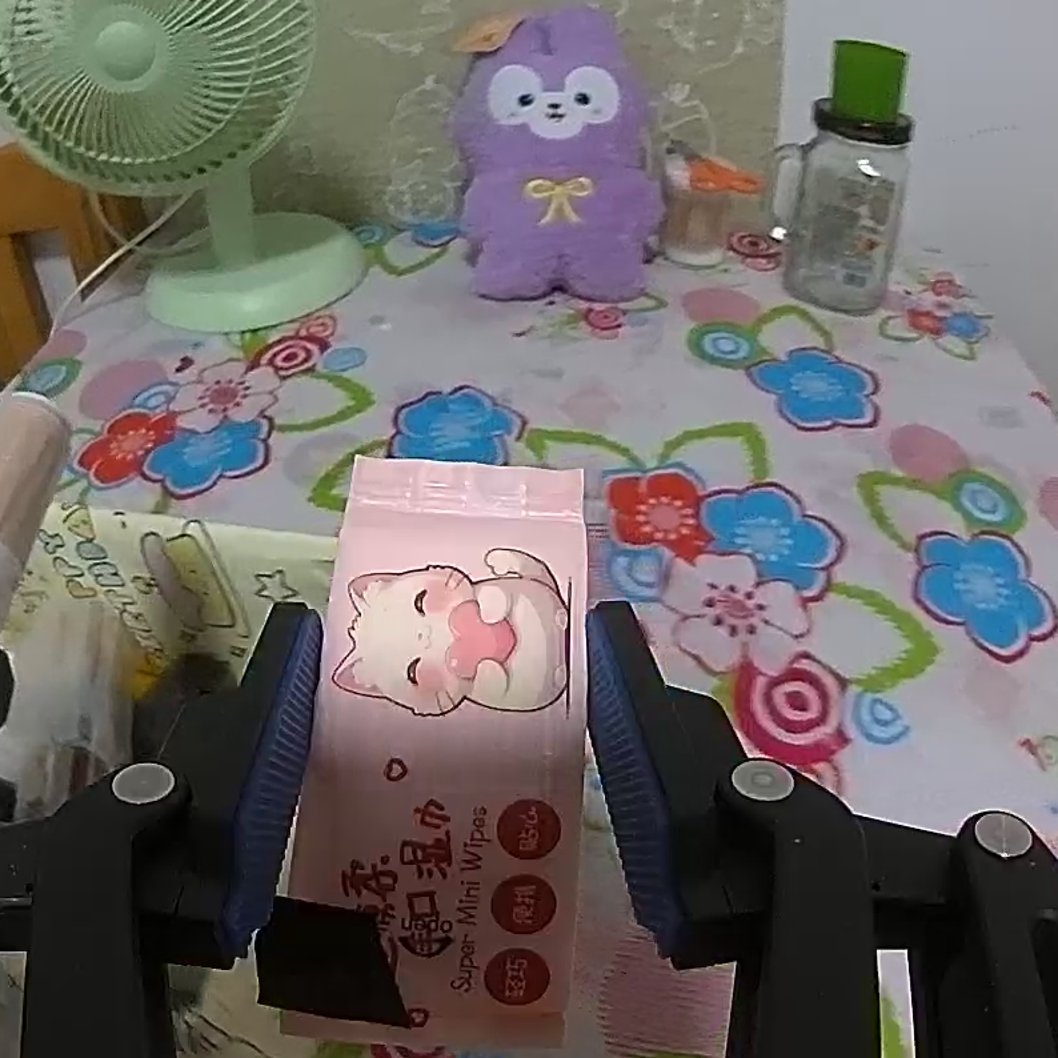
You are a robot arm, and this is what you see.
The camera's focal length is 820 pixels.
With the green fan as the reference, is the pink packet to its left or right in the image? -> right
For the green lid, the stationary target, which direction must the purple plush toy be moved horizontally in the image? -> right
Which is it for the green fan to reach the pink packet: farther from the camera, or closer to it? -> closer
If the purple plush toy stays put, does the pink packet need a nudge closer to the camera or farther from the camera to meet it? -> farther
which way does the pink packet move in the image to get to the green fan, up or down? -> up
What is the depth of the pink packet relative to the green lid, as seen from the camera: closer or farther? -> closer
